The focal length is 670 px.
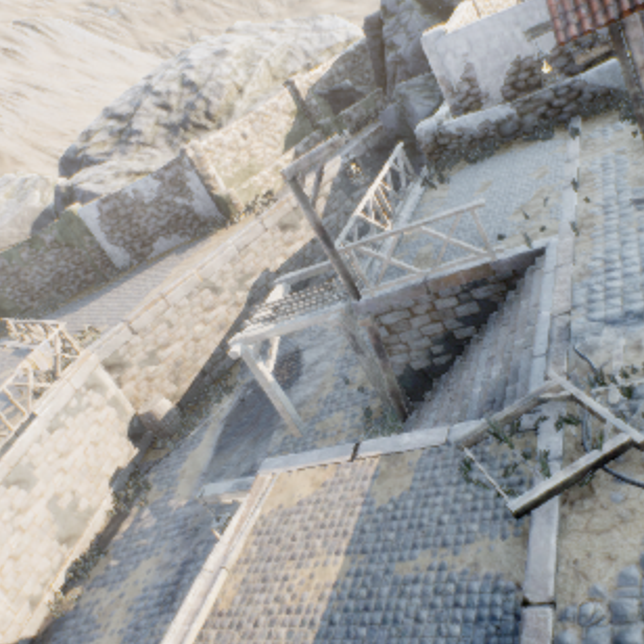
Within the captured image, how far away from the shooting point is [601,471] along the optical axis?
6.70 meters

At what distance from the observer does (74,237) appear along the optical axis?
28299mm

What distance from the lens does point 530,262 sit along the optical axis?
11.7m

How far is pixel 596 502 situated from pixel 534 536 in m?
0.70

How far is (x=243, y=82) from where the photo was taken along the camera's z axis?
34.1 metres

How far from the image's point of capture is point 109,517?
1828 centimetres

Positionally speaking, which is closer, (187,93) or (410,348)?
(410,348)

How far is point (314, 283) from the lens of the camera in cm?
2504

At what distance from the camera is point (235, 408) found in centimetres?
2003

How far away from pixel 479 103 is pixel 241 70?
2043 cm

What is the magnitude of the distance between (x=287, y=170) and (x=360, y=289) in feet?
9.83

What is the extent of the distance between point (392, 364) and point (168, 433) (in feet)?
30.1

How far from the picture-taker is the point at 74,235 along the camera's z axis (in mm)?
28252

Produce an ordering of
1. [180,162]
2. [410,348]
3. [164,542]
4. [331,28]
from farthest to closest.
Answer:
[331,28] → [180,162] → [164,542] → [410,348]

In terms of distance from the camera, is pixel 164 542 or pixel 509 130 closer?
pixel 164 542

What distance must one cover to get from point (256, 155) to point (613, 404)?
22311mm

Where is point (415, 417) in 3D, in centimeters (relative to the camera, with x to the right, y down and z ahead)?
(203, 205, 1441)

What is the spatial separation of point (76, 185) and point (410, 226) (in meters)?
23.1

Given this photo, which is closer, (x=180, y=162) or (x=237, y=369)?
(x=237, y=369)

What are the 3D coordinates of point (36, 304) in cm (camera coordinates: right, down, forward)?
(-1272, -81, 3039)

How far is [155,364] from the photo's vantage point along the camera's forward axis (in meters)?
21.4

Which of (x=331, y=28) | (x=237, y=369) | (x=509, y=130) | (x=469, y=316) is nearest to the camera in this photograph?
(x=469, y=316)

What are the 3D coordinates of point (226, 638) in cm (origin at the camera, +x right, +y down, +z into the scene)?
(-105, 351, 745)
